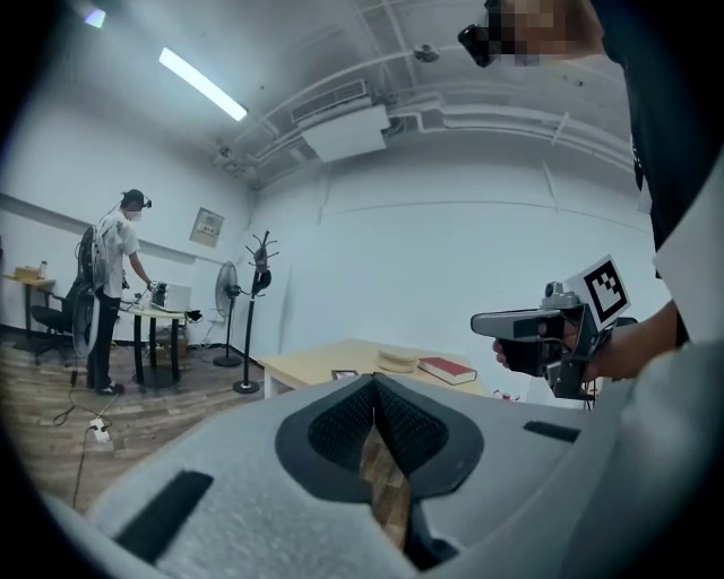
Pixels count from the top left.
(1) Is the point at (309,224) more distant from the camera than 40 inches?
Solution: yes
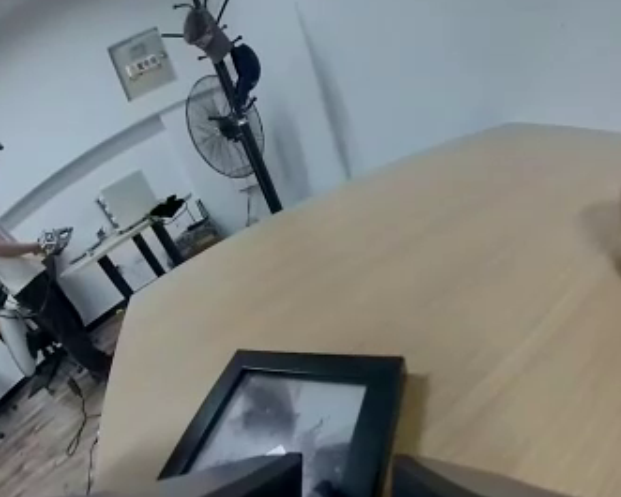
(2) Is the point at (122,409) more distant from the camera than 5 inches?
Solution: yes
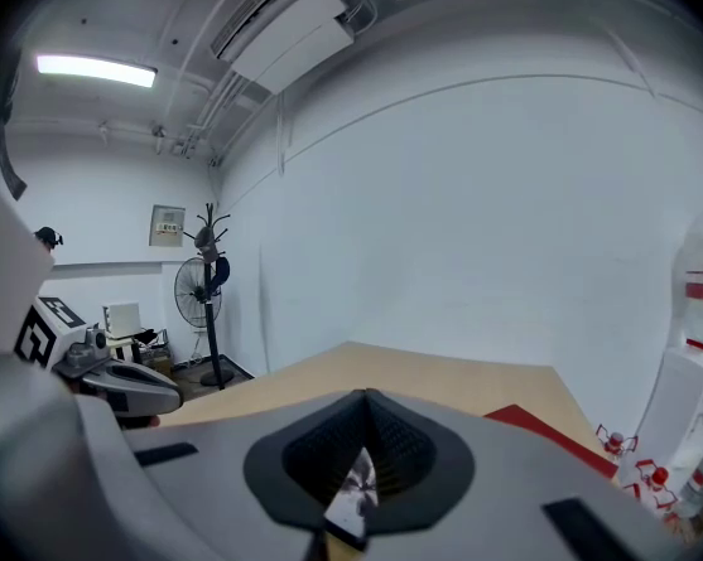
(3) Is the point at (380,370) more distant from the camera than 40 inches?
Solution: no
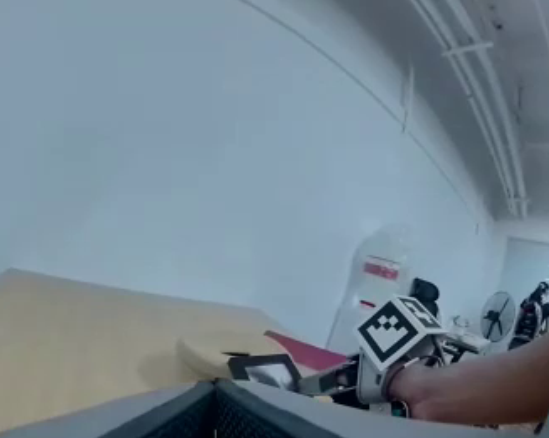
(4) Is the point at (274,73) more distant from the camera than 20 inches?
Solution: yes
